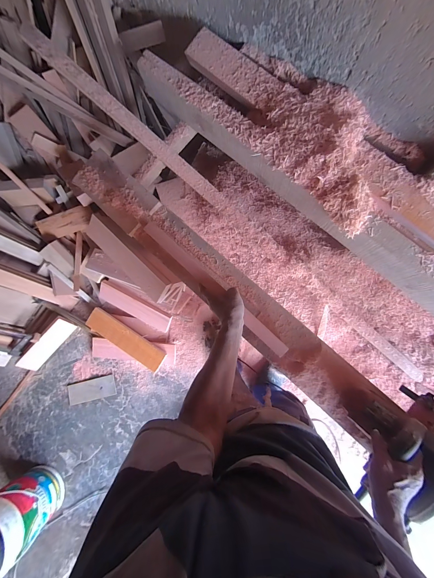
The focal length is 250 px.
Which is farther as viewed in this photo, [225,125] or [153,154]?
[153,154]

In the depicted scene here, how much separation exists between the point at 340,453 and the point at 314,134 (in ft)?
4.608

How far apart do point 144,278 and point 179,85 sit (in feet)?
2.271

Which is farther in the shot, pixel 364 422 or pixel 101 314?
pixel 101 314

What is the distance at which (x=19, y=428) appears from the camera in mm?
1378

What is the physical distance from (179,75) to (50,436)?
1787mm

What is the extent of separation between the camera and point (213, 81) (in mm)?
806

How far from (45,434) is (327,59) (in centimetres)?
202.0

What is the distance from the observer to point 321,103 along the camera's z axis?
0.705 metres

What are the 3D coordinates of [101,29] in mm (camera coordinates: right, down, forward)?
(-412, -924, 879)

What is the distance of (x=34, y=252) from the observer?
1318 mm

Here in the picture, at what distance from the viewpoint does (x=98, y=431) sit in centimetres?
136.2

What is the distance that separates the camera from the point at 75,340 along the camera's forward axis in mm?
1430

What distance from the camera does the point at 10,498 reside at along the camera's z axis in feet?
3.624

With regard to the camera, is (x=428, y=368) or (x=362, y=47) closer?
(x=362, y=47)

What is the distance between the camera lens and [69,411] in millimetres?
1373

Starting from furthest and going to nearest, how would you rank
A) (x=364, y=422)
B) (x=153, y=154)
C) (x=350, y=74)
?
1. (x=153, y=154)
2. (x=350, y=74)
3. (x=364, y=422)

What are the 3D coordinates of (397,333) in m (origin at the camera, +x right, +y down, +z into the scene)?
(0.894, 0.220, 1.224)

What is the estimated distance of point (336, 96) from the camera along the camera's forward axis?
2.283 feet

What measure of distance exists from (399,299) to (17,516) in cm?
194.0

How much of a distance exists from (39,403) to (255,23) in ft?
6.297

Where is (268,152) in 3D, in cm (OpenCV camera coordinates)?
(14.9, -39.5, 71.6)

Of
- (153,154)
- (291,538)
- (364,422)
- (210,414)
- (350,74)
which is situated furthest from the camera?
(153,154)
